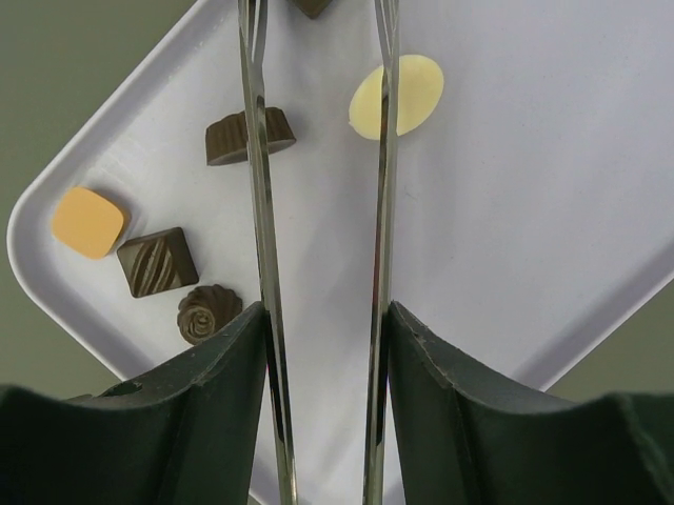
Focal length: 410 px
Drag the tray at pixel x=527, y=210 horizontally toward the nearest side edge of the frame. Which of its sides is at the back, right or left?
Left
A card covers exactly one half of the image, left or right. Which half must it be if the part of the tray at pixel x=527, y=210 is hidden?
Right
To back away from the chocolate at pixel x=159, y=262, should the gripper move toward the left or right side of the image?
Right
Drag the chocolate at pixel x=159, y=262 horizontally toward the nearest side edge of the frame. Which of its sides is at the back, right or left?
Right
